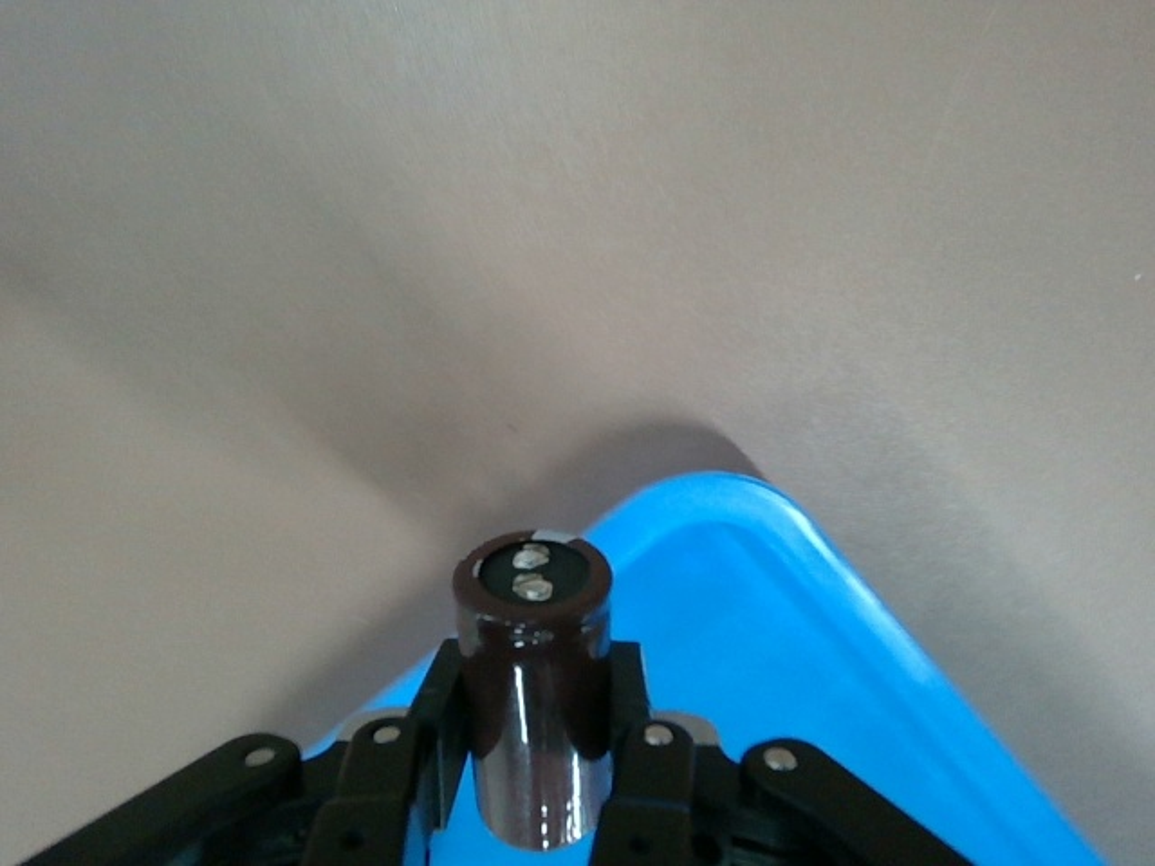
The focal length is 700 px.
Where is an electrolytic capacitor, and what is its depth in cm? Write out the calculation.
Position in the image: (531, 590)
Edges: (465, 691), (608, 690)
Size in pixels = sqrt((608 - 465)**2 + (691 - 690)**2) = 143 px
True size ~ 2.7 cm
Distance from the camera = focal length * true size / size in pixels = 700 * 2.7 / 143 = 13.2 cm
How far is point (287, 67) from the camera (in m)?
0.201
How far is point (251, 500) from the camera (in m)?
0.237
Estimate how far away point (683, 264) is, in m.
0.211
